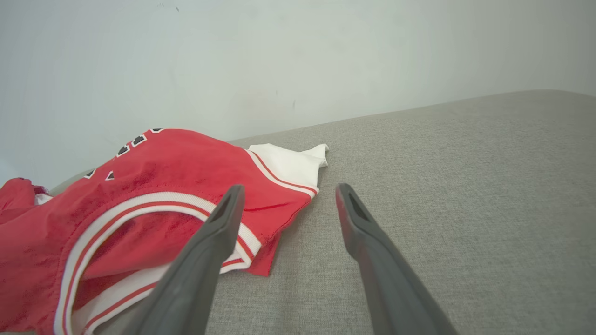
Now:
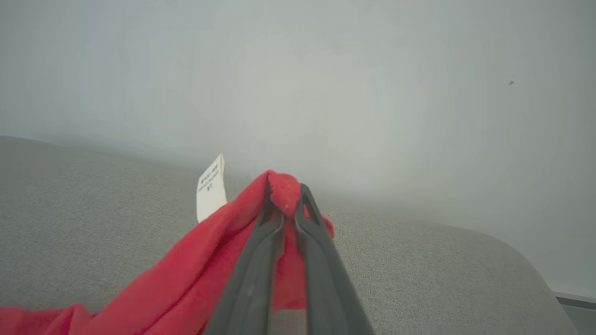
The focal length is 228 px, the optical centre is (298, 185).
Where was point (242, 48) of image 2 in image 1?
[247, 28]
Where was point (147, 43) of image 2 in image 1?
[176, 54]
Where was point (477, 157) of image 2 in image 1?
[475, 46]
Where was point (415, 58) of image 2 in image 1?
out of view
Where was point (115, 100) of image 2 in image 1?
[161, 113]
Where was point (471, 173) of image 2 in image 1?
[476, 63]
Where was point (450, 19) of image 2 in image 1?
out of view
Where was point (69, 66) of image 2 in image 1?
[122, 98]
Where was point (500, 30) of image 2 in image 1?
out of view
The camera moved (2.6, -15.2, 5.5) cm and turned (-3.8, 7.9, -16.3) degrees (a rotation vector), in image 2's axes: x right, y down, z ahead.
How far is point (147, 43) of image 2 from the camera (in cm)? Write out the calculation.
In image 1: (176, 54)
Lens distortion: small
Without the rotation = (176, 54) rotated by (3.8, -7.9, 16.3) degrees = (176, -17)
Shift in y = -17 - 43 = -60 px
Pixels from centre = -17 - 185 = -202 px
Depth = (focal length · move down - pixels from centre · move ahead) / shift = (228 · (-15.2) - (-202) · 5.5) / (-60) = (-3465.6 - (-1111)) / (-60) = -2354.6 / (-60) = 39.2 cm
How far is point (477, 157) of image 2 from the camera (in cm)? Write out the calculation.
In image 1: (475, 46)
Lens distortion: too large to triangulate
Estimated depth ≈ 40.3 cm
